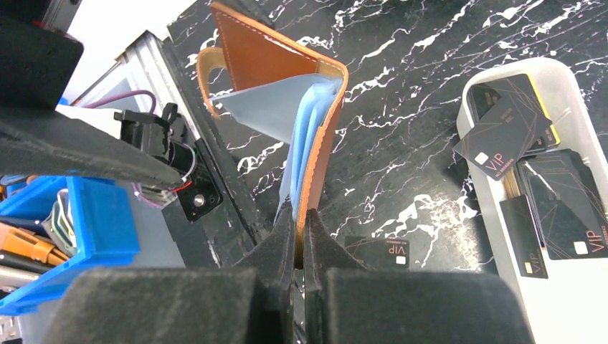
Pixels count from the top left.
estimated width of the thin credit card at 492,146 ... 52 mm
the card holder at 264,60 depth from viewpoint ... 155 mm
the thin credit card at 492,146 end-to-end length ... 75 mm
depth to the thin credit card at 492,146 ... 317 mm
